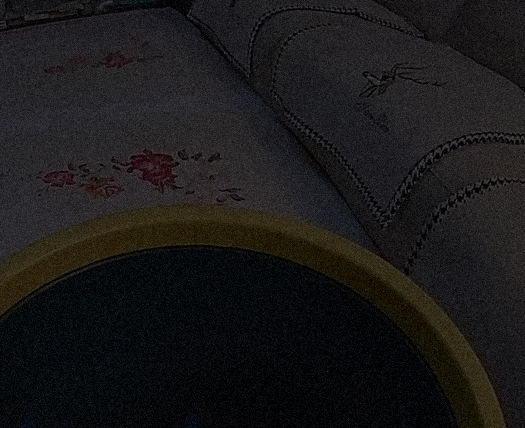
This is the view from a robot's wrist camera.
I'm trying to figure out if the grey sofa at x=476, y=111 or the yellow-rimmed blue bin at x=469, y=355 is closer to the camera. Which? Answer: yellow-rimmed blue bin
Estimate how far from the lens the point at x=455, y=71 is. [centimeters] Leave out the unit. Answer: 103.0
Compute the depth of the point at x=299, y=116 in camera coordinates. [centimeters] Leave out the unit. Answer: 115.1
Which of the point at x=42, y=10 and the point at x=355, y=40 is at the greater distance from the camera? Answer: point at x=42, y=10
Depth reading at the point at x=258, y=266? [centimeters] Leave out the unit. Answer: 23.7
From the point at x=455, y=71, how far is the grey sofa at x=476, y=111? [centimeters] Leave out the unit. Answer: 20.9
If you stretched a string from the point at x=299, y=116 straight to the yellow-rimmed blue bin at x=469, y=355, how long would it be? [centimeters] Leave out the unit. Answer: 100.1
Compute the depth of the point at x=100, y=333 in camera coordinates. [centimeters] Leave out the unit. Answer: 23.0
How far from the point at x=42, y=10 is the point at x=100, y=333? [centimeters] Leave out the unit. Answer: 223.2
